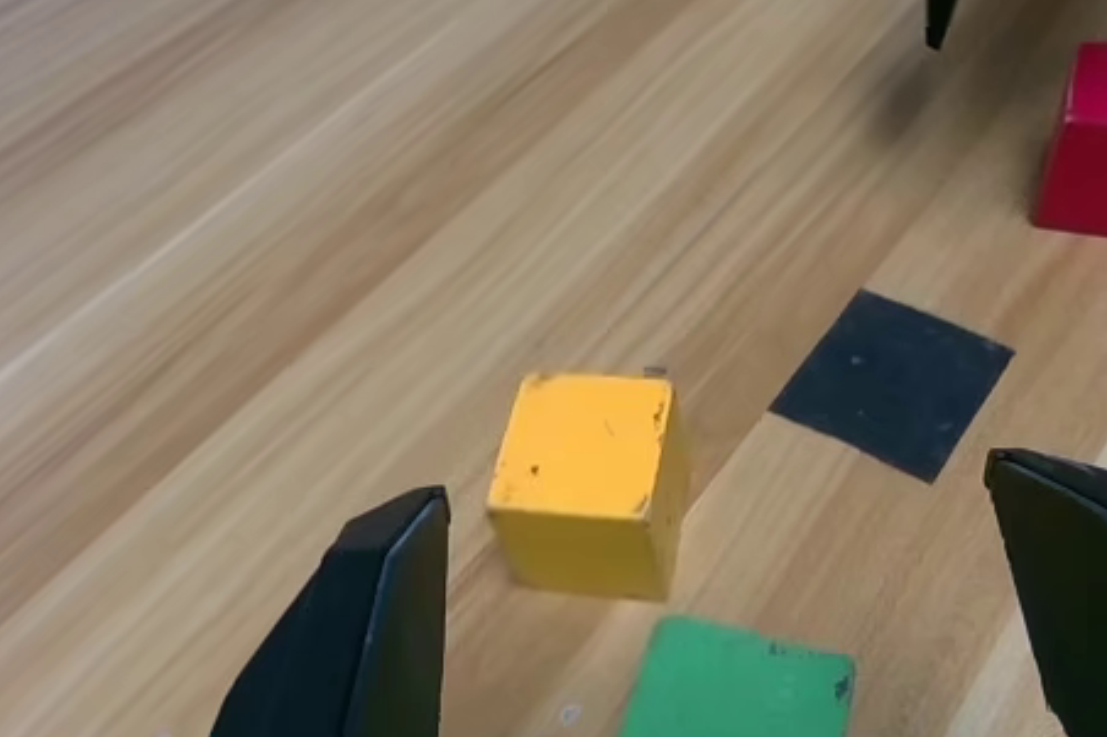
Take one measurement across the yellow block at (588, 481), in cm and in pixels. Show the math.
Physical size ≈ 5.3 cm
Endpoints: (576, 594), (600, 375)
Apparent size = √((600 − 576)² + (594 − 375)²) = 220 px
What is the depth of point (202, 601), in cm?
24.4
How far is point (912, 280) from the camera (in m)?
0.286
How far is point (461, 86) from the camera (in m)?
0.365
